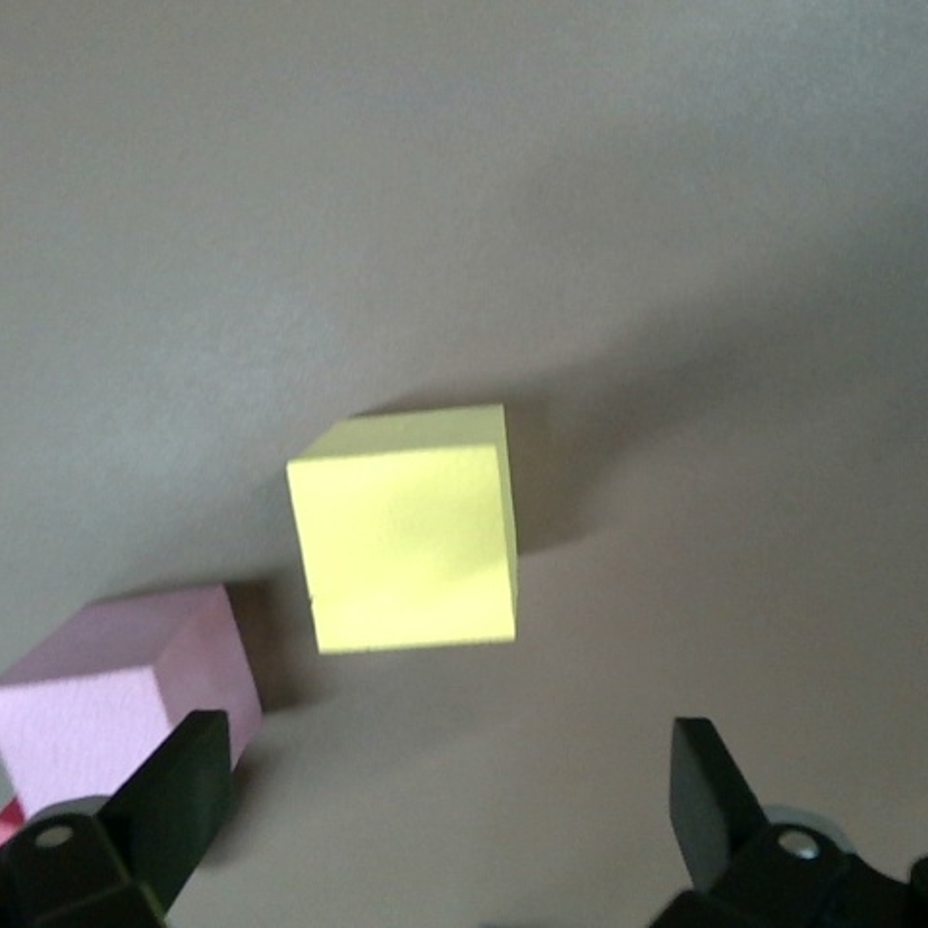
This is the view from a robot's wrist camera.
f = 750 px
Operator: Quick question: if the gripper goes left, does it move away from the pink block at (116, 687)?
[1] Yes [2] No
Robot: 2
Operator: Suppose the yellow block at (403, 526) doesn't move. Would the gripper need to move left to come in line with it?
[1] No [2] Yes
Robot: 2
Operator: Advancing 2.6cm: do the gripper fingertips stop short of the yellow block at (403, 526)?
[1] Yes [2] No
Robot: 1
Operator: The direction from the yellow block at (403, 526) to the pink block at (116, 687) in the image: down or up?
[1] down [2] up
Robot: 1
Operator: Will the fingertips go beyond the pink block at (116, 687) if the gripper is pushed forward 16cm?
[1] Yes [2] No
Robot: 1
